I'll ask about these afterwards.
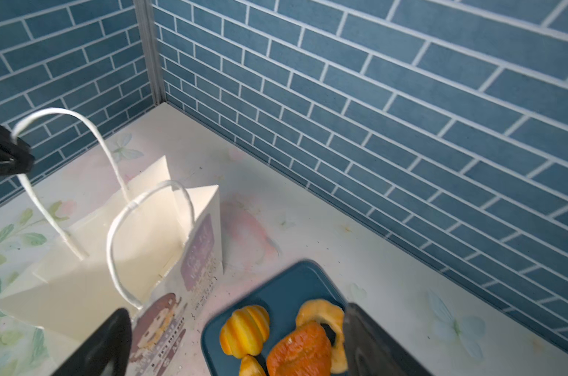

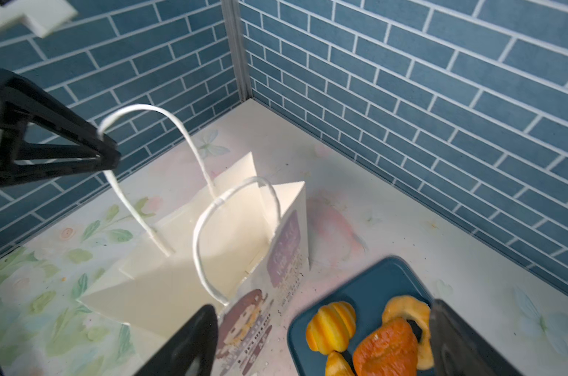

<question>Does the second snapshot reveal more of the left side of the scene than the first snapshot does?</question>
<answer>yes</answer>
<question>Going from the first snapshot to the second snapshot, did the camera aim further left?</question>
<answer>yes</answer>
